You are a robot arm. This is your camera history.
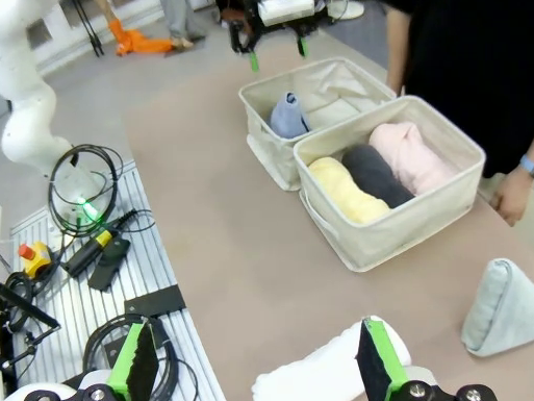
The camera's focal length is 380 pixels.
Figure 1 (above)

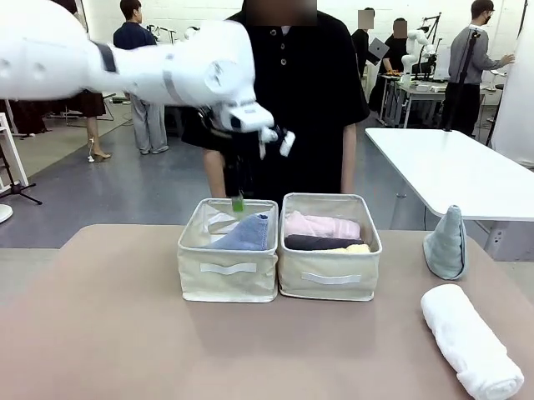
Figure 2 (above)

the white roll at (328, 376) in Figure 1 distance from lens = 46.2 cm
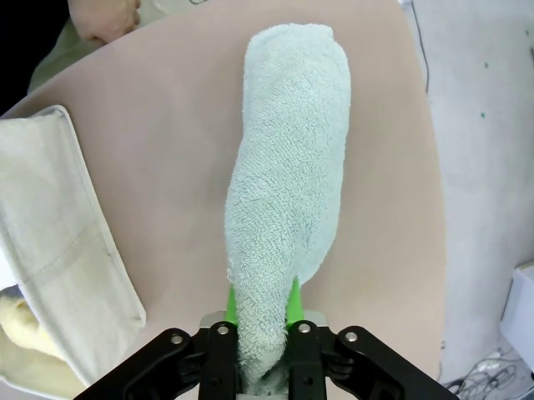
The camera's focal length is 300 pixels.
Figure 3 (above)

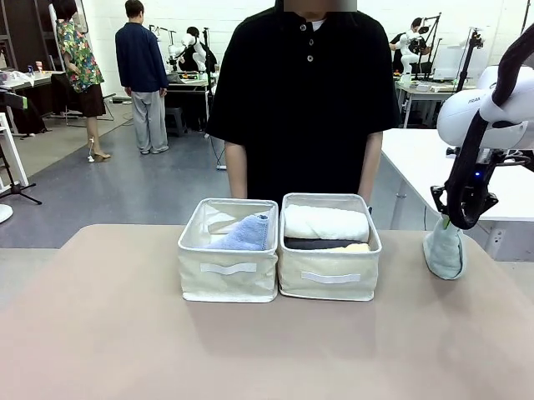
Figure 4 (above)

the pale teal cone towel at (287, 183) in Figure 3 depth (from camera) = 14.1 cm
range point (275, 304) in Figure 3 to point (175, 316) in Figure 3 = 26.6 cm
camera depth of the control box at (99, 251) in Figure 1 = 93.1 cm
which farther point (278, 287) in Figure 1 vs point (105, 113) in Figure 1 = point (105, 113) in Figure 1
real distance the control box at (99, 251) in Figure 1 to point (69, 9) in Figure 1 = 361.0 cm
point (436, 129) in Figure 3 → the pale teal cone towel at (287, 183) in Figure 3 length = 128.3 cm
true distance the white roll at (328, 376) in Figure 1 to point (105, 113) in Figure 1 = 283.0 cm
